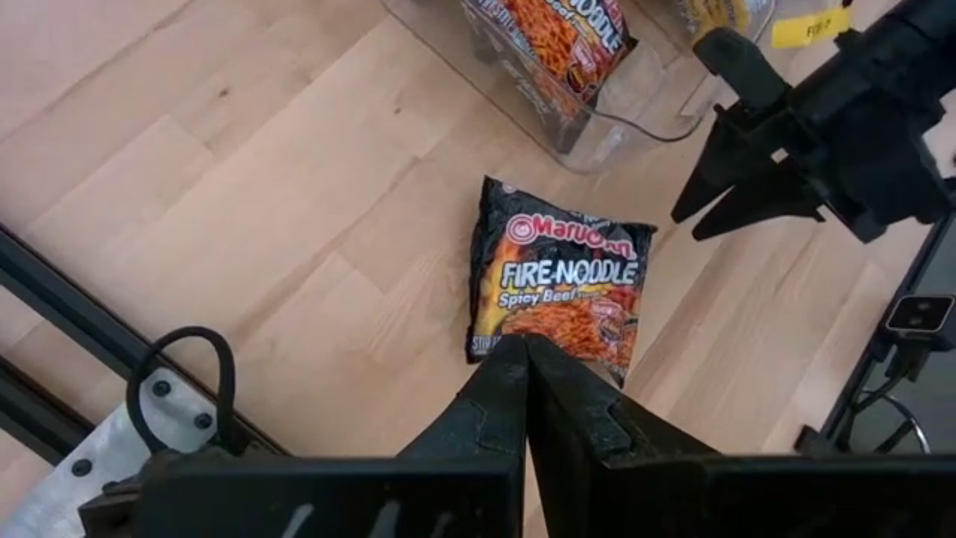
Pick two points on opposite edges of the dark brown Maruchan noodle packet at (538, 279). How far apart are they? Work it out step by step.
True size ≈ 12.7 cm
Opposite edges: (471, 268), (639, 297)
Apparent size = √((639 - 471)² + (297 - 268)²) = 170 px
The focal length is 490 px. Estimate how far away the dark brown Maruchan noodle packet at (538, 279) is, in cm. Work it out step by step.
Distance = focal length · true size / apparent size = 490 · 12.7 / 170 = 36.6 cm
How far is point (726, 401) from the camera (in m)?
0.409
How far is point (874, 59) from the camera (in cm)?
26.1
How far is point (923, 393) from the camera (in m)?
0.458
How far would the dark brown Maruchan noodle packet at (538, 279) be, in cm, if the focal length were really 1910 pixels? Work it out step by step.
Distance = focal length · true size / apparent size = 1910 · 12.7 / 170 = 142.7 cm
